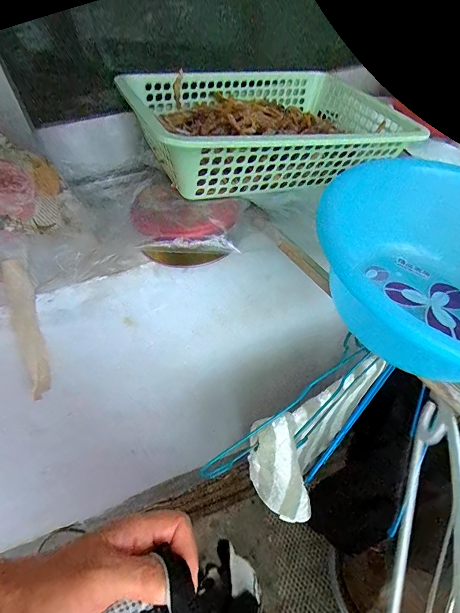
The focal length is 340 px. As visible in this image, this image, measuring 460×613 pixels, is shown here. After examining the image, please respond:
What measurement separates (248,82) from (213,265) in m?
0.293

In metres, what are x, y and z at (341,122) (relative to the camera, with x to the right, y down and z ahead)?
(0.177, -0.292, 0.533)

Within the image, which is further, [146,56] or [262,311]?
[262,311]

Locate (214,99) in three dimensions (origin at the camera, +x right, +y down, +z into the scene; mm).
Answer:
(-24, -315, 512)

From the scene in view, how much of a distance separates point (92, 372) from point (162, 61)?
47.0 centimetres

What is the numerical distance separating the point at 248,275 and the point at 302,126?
216 mm

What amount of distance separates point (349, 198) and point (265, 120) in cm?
17.8

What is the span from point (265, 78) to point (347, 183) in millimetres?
305

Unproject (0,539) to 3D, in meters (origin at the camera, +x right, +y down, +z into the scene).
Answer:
(-0.386, 0.394, 0.567)

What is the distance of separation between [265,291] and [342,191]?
0.261m

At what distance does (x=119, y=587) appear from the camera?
215 millimetres

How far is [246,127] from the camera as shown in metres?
0.394

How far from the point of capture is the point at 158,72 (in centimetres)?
47.8

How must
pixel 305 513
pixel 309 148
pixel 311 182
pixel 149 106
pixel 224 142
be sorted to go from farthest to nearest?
1. pixel 305 513
2. pixel 149 106
3. pixel 311 182
4. pixel 309 148
5. pixel 224 142

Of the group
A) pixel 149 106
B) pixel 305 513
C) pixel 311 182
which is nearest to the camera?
pixel 311 182

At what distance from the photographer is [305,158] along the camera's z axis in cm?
38.3

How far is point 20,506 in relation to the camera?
57.5 centimetres

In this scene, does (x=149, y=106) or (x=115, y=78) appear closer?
(x=115, y=78)

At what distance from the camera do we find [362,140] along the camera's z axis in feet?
1.286

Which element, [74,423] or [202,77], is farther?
[74,423]

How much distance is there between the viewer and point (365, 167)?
0.329 metres

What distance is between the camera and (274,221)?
451 mm

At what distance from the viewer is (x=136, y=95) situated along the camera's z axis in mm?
445
